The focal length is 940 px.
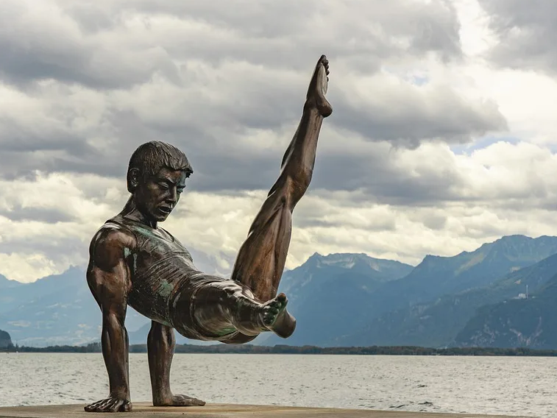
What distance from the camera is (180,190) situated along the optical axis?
30.2 feet

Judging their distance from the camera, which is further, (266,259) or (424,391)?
(424,391)

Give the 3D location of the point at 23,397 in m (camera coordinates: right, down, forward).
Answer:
(-16.09, 11.90, 58.70)

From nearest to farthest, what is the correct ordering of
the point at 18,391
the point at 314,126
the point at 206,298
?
the point at 206,298
the point at 314,126
the point at 18,391

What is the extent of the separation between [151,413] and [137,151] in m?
2.52

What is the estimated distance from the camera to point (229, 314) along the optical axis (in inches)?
286

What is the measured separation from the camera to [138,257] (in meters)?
8.67

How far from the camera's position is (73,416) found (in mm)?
7785

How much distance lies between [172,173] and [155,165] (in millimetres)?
184

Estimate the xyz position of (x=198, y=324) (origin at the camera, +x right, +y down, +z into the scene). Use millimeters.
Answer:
(-659, 946, 7689)

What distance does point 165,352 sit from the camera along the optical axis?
956 centimetres

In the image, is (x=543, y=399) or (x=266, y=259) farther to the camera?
(x=543, y=399)

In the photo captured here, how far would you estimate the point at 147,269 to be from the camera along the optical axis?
8567 mm

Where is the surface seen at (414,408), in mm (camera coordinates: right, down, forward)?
(8027, 11745, 55575)

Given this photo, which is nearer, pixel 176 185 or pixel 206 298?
pixel 206 298

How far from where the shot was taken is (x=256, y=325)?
692cm

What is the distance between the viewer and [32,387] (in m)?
72.3

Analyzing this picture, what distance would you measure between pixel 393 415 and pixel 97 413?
101 inches

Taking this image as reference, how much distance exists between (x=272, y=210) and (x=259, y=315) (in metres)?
1.97

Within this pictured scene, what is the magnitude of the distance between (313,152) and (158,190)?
1.53 metres

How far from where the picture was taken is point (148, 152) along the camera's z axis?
8.94 meters

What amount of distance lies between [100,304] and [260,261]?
154 cm

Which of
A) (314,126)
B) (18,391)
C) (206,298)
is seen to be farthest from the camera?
(18,391)
